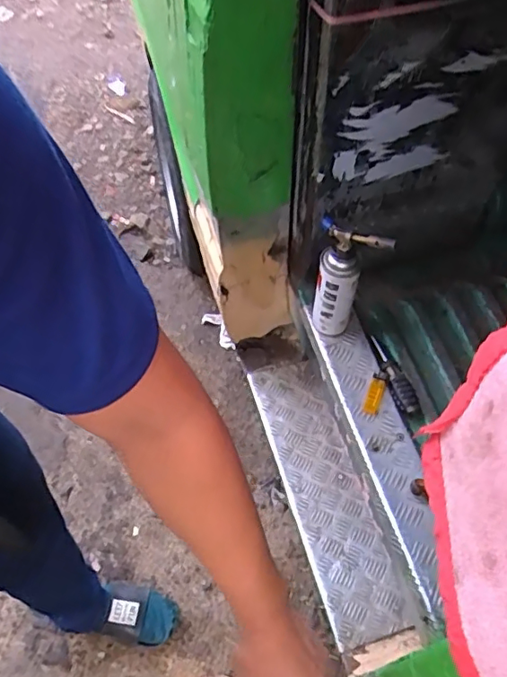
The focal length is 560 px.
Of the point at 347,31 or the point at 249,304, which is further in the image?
the point at 249,304

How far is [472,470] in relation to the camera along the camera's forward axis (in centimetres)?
34.4

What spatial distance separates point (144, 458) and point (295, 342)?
85.1 centimetres

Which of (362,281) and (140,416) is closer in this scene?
(140,416)

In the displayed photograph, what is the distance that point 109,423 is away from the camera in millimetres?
372

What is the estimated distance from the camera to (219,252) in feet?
3.316

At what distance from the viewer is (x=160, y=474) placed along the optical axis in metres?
0.390

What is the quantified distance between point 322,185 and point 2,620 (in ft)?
3.436

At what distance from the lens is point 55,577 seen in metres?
0.960

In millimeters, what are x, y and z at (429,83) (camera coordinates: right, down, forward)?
(235, -334, 748)

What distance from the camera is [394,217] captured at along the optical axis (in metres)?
0.945

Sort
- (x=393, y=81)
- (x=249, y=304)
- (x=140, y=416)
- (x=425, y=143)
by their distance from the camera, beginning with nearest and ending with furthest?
(x=140, y=416)
(x=393, y=81)
(x=425, y=143)
(x=249, y=304)

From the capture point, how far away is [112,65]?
217.9 cm

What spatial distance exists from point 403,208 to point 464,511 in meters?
0.689

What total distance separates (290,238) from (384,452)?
15.99 inches

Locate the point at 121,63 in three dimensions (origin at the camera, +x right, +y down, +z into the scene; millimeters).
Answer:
(-463, -979, 2136)

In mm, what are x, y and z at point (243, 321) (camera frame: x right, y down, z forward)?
(-16, -29, 1094)

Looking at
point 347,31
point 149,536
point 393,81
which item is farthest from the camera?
point 149,536

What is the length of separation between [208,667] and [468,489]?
3.132 feet

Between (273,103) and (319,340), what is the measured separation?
373mm

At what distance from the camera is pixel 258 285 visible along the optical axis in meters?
1.035

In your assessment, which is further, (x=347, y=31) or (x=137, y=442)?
(x=347, y=31)

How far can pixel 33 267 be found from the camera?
26.6cm
